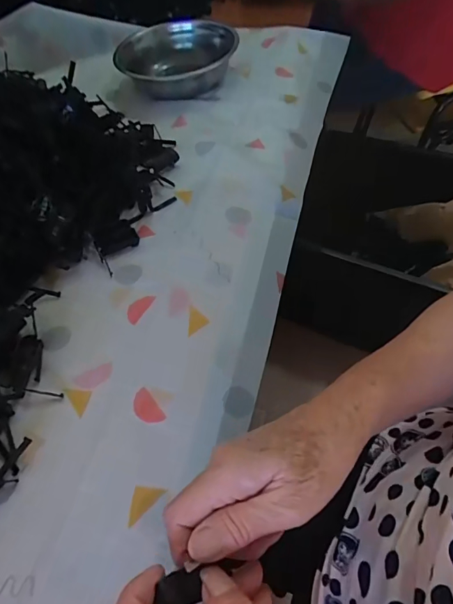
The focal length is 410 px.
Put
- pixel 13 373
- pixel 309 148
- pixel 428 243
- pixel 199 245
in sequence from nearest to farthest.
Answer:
1. pixel 13 373
2. pixel 199 245
3. pixel 309 148
4. pixel 428 243

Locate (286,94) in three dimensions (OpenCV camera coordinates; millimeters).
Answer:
(96, -330, 656)

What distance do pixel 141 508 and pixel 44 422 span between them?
125 millimetres

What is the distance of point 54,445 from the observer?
36.3 centimetres

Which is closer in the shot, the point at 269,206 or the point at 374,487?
the point at 374,487

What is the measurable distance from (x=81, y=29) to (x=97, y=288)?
0.591 m

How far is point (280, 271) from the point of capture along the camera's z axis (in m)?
0.461

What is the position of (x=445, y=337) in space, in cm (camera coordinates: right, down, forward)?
(15.9, 2.6, 29.9)

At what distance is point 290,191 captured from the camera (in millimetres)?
531

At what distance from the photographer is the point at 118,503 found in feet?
1.080

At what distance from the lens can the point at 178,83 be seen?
0.635 meters

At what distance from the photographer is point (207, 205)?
51.1 cm

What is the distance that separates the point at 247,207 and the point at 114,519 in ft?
1.184

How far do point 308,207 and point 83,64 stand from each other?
2.074 feet

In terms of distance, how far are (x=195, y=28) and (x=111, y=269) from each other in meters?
0.504

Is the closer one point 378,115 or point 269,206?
point 269,206

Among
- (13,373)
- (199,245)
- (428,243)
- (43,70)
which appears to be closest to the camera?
(13,373)

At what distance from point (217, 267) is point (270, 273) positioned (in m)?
0.060

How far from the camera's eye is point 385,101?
1064mm

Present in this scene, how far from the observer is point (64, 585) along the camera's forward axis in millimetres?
302

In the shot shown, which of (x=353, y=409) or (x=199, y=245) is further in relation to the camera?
(x=199, y=245)

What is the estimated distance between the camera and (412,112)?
3.268 feet

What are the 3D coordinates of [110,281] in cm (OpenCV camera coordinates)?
(-13.2, -2.3, 46.7)
